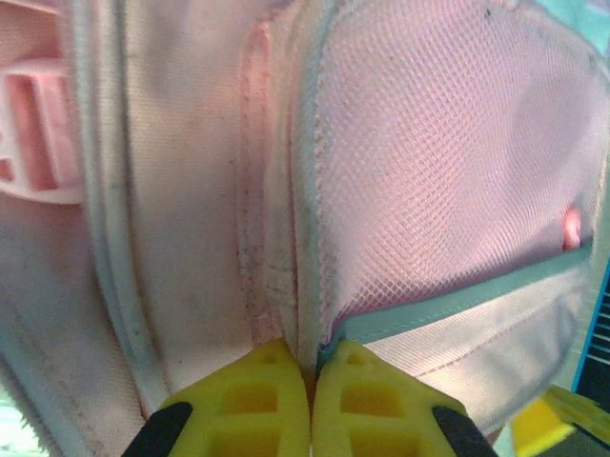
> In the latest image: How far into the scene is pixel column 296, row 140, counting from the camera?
80 mm
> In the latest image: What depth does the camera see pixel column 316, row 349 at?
80 mm
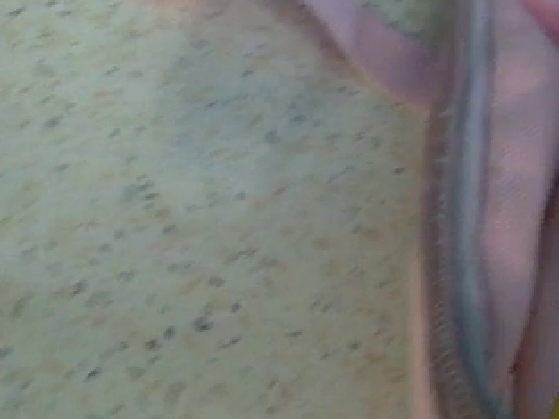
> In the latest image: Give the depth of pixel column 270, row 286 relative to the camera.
172 mm
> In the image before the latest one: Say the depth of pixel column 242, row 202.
99 mm
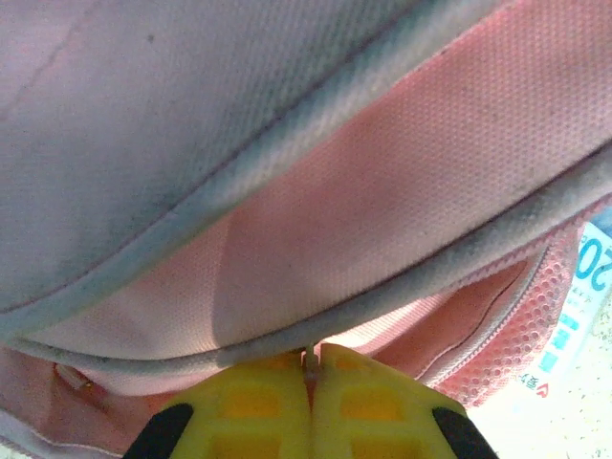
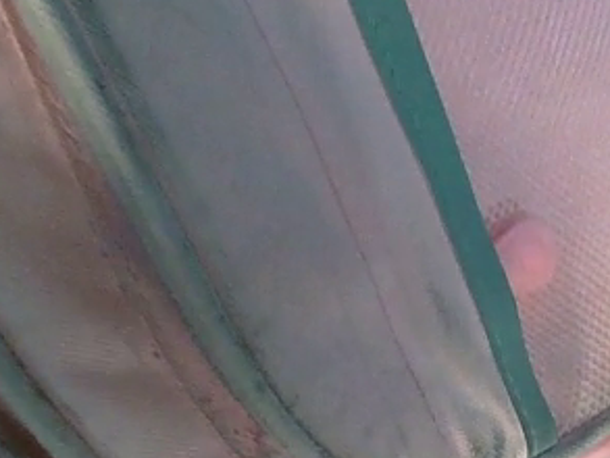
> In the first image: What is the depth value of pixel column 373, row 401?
70 mm
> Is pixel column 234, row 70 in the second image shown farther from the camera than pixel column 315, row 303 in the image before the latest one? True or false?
True
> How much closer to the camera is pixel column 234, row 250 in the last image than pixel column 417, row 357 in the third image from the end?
22 mm
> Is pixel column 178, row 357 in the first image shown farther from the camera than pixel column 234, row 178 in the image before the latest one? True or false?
True
